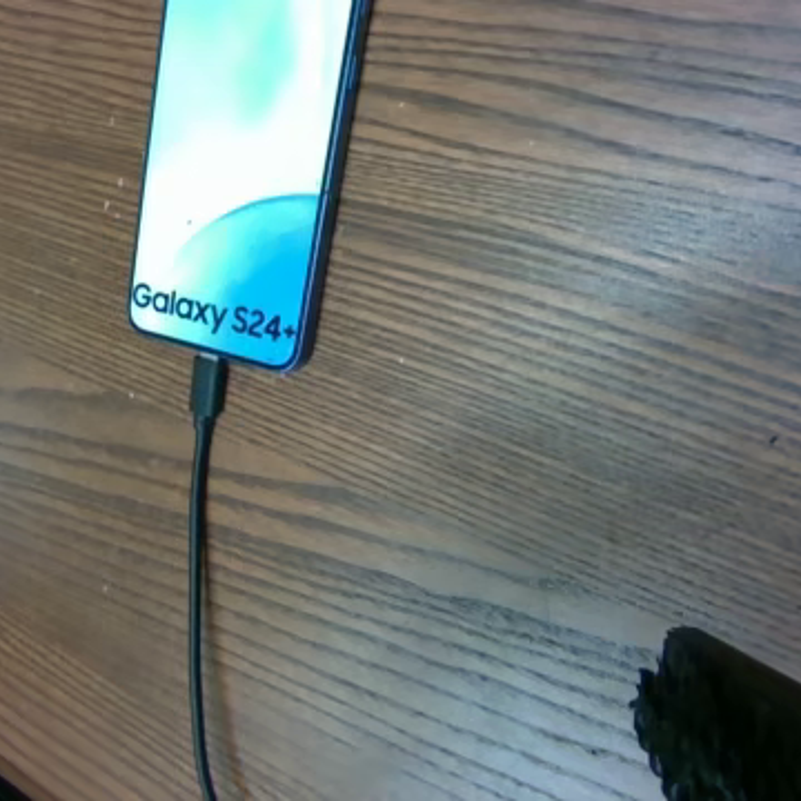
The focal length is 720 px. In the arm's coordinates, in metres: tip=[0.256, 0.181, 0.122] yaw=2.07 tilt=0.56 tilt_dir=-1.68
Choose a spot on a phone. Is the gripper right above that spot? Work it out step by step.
Phone: at (259, 56)
Going straight down, the gripper lands at: (518, 469)
Error right in the picture ≈ -0.085 m
Error up in the picture ≈ 0.126 m
Picture right, in the arm's axes = (cos(yaw), sin(yaw)) = (cos(2.07), sin(2.07)) = (-0.479, 0.878)
Picture up, in the arm's axes = (-sin(yaw), cos(yaw)) = (-0.878, -0.479)
Move = error right × picture right + error up × picture up = -0.085 × (-0.479, 0.878) + 0.126 × (-0.878, -0.479) = (-0.070, -0.135) m
Target = tip + move = (0.256, 0.181) + (-0.070, -0.135) = (0.186, 0.046) m
Length of the move = √((-0.070)² + (-0.135)²) = 0.152 m
Lined up (within 0.02 m)? 0.152 ≥ 0.02, so no
